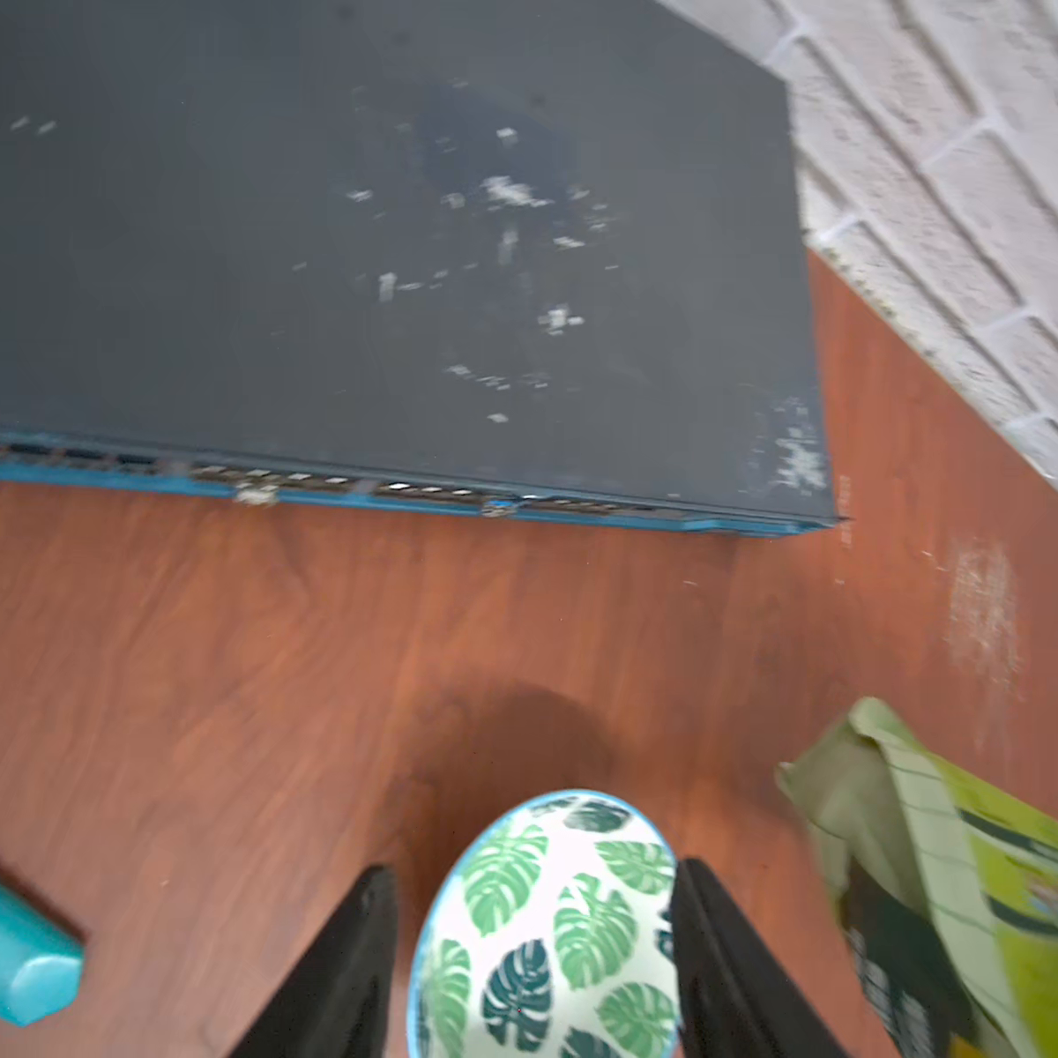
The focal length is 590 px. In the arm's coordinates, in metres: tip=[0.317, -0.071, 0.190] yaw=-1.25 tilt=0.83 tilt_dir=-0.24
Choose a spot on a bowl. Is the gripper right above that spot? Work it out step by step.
Bowl: at (556, 915)
Where the gripper would land: (326, 758)
Offset right in the picture ≈ 0.103 m
Offset up in the picture ≈ -0.069 m
Picture right, in the arm's axes = (cos(yaw), sin(yaw)) = (cos(-1.25), sin(-1.25)) = (0.315, -0.949)
Picture up, in the arm's axes = (-sin(yaw), cos(yaw)) = (0.949, 0.315)
Move = offset right * picture right + offset up * picture up = 0.103 * (0.315, -0.949) + (-0.069) * (0.949, 0.315) = (-0.033, -0.119) m
Target = tip + move = (0.317, -0.071) + (-0.033, -0.119) = (0.284, -0.190) m
Length of the move = sqrt((-0.033)^2 + (-0.119)^2) = 0.123 m
Lined up (within 0.02 m)? 0.123 >= 0.02, so no
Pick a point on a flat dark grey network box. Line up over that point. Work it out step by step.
Flat dark grey network box: at (303, 255)
Where the gripper would land: (326, 758)
Offset right in the picture ≈ -0.030 m
Offset up in the picture ≈ 0.180 m
Picture right, in the arm's axes = (cos(yaw), sin(yaw)) = (cos(-1.25), sin(-1.25)) = (0.315, -0.949)
Picture up, in the arm's axes = (-sin(yaw), cos(yaw)) = (0.949, 0.315)
Move = offset right * picture right + offset up * picture up = -0.030 * (0.315, -0.949) + 0.180 * (0.949, 0.315) = (0.161, 0.085) m
Target = tip + move = (0.317, -0.071) + (0.161, 0.085) = (0.478, 0.014) m
Length of the move = sqrt(0.161^2 + 0.085^2) = 0.182 m
Lined up before the move (within 0.02 m)? 0.182 >= 0.02, so no
